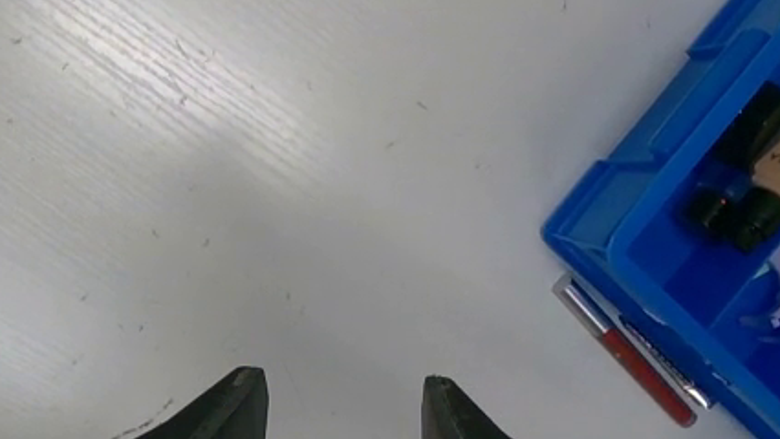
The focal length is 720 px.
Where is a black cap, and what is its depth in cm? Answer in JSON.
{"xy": [764, 213], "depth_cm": 36.4}
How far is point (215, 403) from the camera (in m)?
0.121
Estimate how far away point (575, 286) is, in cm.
42.4
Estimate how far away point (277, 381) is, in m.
0.401
